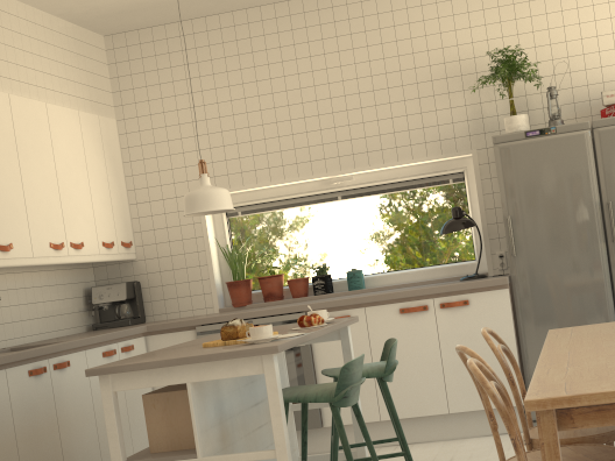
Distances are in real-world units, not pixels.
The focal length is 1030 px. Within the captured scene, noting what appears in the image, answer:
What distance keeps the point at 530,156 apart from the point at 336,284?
1.68m

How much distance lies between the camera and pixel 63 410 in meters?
5.46

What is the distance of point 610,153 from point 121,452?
10.8 feet

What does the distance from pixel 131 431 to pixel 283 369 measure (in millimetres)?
1405

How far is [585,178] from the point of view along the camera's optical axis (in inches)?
232

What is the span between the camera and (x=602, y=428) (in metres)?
3.59

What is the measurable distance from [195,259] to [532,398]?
4.89 metres

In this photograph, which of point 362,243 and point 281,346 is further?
point 362,243

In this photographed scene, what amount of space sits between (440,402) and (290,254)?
1.60 metres

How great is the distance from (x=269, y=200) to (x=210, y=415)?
3.07m

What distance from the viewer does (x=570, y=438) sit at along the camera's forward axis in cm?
350

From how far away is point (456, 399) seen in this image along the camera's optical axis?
6.04 meters

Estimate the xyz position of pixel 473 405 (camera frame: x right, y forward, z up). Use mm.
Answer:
(980, 6009, -1036)

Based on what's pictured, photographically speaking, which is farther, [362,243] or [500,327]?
[362,243]

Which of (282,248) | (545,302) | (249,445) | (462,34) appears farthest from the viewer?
(282,248)

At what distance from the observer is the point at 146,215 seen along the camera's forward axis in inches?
282

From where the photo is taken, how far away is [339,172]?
6795 millimetres

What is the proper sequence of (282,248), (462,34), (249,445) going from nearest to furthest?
(249,445), (462,34), (282,248)

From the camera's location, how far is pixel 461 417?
608 cm

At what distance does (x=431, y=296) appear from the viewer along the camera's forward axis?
6088mm

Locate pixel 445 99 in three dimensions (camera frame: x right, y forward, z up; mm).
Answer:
(884, 6616, 836)

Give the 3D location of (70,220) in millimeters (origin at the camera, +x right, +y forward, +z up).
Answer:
(-1415, 6340, 54)

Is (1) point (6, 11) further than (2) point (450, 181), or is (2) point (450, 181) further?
(2) point (450, 181)
